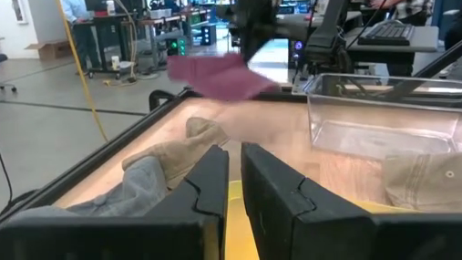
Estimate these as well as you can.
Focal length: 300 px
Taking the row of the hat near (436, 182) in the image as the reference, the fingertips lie above it.
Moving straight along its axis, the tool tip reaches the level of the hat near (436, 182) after 199 mm.
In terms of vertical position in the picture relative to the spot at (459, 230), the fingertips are further up.
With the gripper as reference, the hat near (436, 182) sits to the right.
